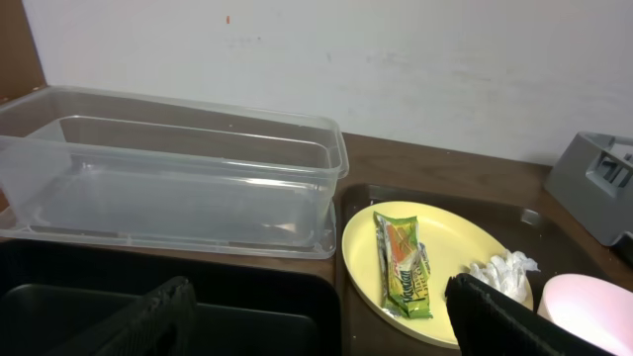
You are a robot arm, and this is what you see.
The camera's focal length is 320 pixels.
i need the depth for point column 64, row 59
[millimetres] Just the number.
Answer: 567
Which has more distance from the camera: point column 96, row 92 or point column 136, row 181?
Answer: point column 96, row 92
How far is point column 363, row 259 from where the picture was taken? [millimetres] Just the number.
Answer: 327
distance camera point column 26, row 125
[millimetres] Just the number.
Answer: 314
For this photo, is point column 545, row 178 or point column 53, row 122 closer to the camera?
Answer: point column 53, row 122
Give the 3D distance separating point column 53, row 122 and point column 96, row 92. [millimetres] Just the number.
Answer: 55
